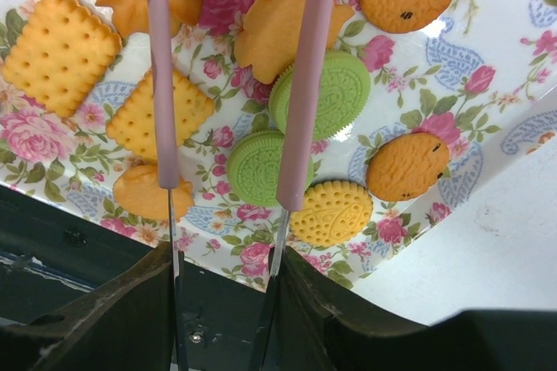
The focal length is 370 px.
Would the round cookie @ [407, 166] have to move leftward in the picture to reach its centre? Answer: Yes.
Suppose I mirror this picture across its horizontal axis. Would the floral tray @ [481, 79] then appear on the right or left? Answer: Right.
Pulling the round cookie to centre it in the picture: is the leading edge its left or right side? Answer: Left.
